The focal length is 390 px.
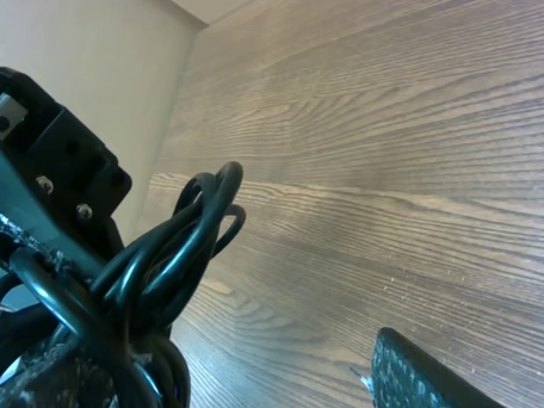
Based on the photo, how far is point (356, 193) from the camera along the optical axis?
0.43m

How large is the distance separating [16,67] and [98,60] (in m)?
0.17

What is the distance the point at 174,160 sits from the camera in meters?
0.84

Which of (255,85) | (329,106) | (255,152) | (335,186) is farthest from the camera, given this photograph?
(255,85)

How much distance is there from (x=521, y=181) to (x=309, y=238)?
22.5 cm

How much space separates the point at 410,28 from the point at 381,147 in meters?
0.14

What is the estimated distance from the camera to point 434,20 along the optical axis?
419 millimetres

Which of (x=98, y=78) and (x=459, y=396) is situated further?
(x=98, y=78)

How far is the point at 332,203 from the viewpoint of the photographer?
45.7cm

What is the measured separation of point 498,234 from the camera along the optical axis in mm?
315

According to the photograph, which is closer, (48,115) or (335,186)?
(48,115)

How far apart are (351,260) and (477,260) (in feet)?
0.41

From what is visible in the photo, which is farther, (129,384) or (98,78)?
(98,78)

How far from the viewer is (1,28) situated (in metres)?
0.73

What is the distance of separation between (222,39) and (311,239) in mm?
559

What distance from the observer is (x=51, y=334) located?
0.10m

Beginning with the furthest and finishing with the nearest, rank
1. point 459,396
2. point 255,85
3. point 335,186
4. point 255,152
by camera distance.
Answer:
point 255,85, point 255,152, point 335,186, point 459,396

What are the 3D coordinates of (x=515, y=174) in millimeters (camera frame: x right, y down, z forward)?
(194, -23, 317)

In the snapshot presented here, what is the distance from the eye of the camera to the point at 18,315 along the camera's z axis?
103mm

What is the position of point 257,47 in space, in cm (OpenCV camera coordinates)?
(-2.8, -28.5, 70.1)

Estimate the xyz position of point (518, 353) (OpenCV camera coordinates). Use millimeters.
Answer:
(175, 106, 283)

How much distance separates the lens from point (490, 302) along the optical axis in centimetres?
30.5

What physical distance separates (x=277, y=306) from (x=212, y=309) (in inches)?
5.68
